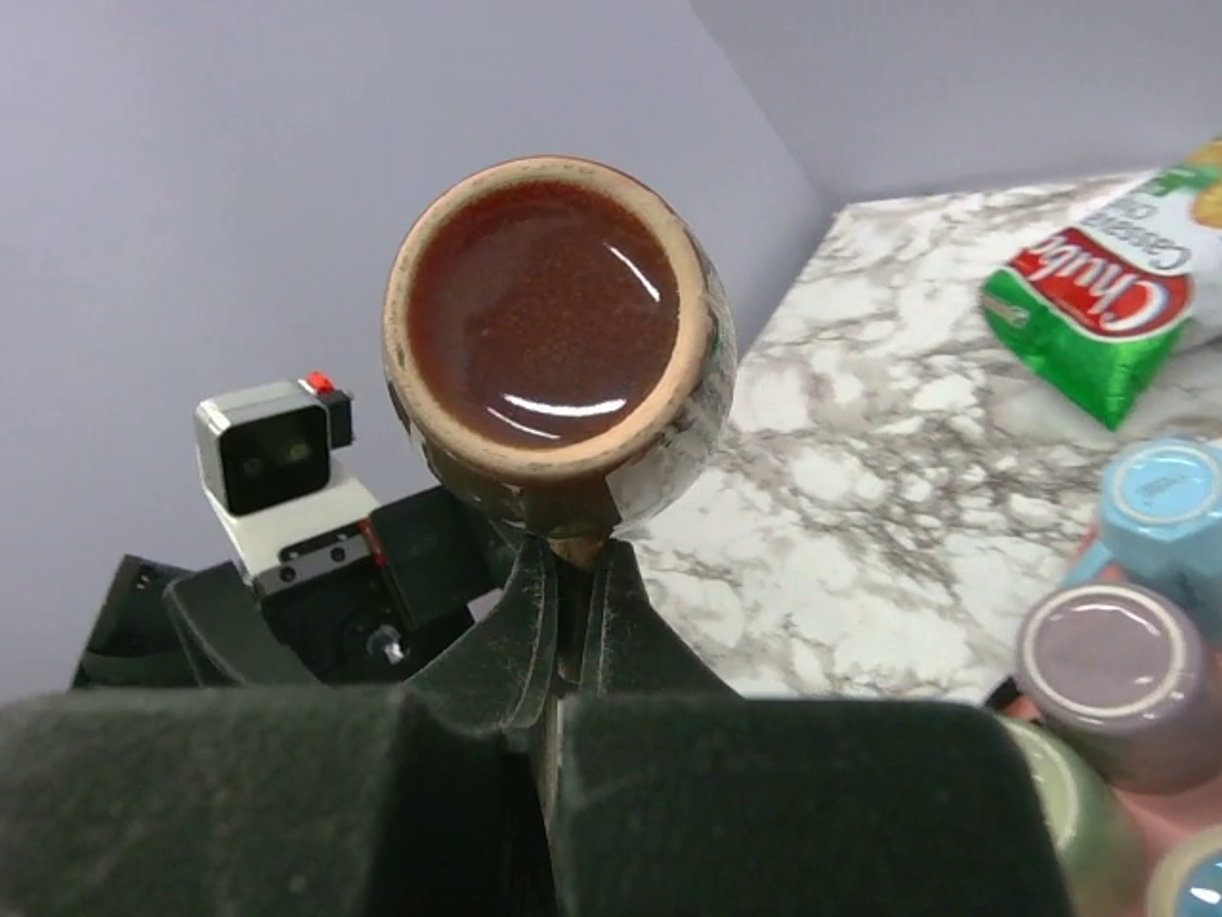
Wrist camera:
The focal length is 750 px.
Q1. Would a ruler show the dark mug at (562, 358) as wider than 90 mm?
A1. No

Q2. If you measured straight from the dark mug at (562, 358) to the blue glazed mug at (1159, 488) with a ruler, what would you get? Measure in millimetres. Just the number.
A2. 393

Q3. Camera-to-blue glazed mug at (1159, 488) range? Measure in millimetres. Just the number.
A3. 374

